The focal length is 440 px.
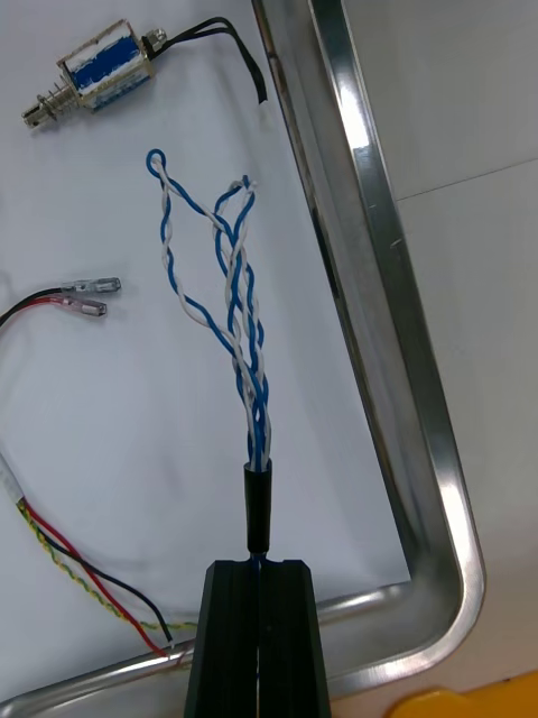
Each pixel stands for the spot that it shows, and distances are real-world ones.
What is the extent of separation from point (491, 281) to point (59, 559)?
227 millimetres

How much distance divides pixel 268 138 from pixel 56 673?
256 mm

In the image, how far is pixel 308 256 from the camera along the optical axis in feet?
0.599

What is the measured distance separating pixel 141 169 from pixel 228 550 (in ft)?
0.547

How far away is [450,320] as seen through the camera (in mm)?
192

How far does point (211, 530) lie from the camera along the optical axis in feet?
0.648

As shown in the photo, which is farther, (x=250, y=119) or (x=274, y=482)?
(x=274, y=482)

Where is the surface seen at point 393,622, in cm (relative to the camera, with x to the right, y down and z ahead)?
(5.9, 11.5, 19.1)

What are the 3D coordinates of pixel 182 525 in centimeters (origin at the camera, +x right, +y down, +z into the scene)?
(-3.4, 7.4, 19.7)

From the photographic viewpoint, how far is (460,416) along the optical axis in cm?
19.9

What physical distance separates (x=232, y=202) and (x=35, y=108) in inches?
3.17

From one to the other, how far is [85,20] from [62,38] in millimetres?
11

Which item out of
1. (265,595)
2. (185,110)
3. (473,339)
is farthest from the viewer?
(473,339)

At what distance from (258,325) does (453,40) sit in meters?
0.139

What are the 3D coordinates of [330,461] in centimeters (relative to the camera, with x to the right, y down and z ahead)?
(3.1, 4.5, 19.5)

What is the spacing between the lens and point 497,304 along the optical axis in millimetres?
192

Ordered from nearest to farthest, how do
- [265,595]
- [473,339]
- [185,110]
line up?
[265,595]
[185,110]
[473,339]

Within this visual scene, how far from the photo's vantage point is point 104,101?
6.58 inches

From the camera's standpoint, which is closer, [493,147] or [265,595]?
[265,595]

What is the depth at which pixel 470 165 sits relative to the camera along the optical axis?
18.3 cm

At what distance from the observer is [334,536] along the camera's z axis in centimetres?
20.0

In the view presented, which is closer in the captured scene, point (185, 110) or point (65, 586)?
point (185, 110)

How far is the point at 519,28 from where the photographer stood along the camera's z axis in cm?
17.7
